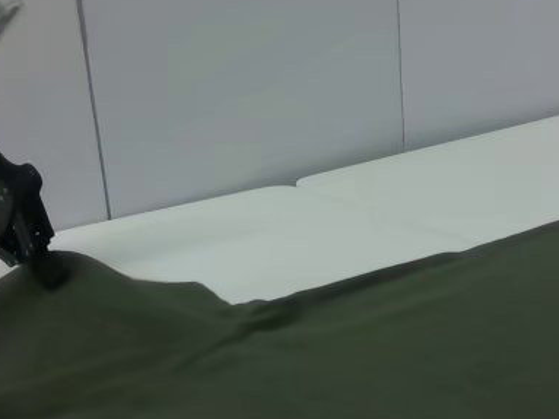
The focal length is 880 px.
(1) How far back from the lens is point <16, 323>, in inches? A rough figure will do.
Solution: 25 inches
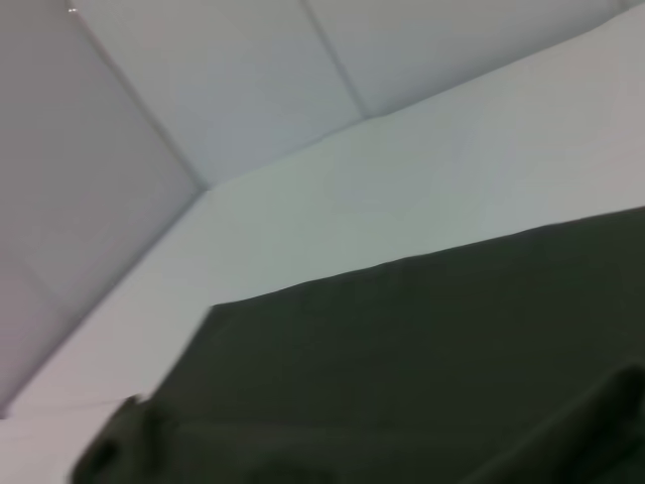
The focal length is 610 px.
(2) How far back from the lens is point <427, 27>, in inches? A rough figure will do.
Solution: 35 inches
